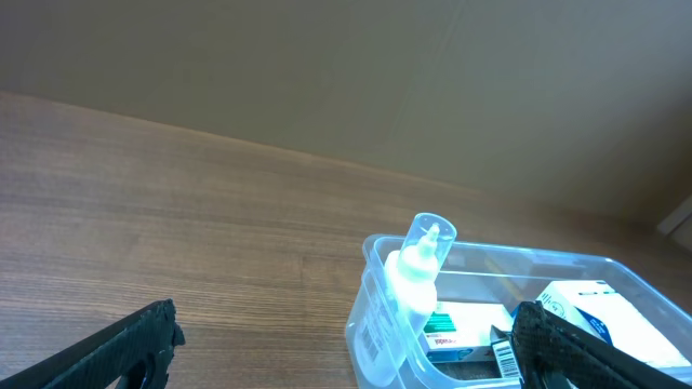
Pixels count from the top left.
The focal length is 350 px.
Out of the spot at (661,268) and the spot at (133,231), the one further from the camera is the spot at (661,268).
Going straight from the spot at (661,268) to the spot at (133,231) covers eighty-eight centimetres.
The spot at (345,306) sits thirty-four centimetres from the camera.
From the camera's viewpoint, the closer of the spot at (177,352) and the spot at (447,345) is the spot at (177,352).
Of the spot at (664,137) and the spot at (141,104), the one in front from the camera's view is the spot at (141,104).
